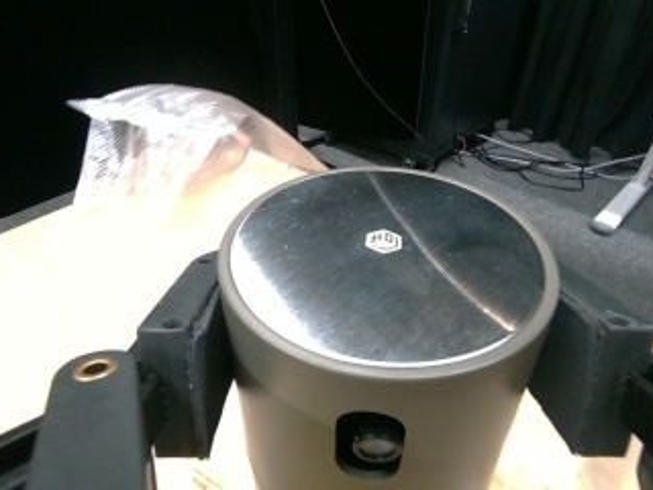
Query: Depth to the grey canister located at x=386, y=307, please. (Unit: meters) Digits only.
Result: 0.068
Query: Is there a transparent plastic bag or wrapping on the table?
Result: Yes, there is.
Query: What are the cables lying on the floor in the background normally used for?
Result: Carrying power or data.
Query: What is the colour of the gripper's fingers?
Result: The gripper's fingers are black.
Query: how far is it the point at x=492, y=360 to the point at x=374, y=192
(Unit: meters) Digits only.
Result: 0.043
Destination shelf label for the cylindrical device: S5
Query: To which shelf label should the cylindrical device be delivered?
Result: Shelf S5.
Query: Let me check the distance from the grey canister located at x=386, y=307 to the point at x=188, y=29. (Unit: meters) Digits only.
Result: 1.560
